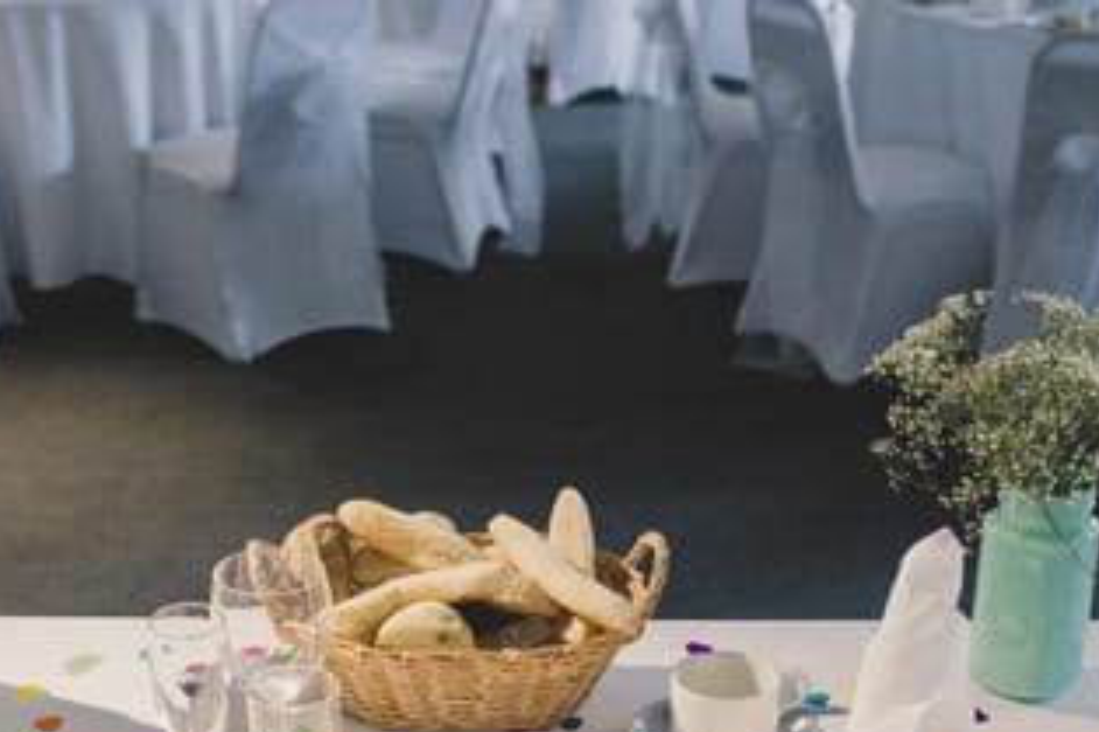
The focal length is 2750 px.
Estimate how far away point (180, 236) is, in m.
4.669
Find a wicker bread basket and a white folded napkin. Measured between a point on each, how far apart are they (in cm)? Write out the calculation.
Wicker bread basket: at (488, 670), depth ~ 193.0 cm
White folded napkin: at (904, 716), depth ~ 182.8 cm
Offset in the image plane ~ 27.9 cm
Depth offset = 193.0 - 182.8 = 10.2 cm
Distance = sqrt(offset in the image plane**2 + depth offset**2) = sqrt(27.9**2 + 10.2**2) = 29.7 cm
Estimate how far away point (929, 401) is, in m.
1.997
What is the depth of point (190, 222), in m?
4.622
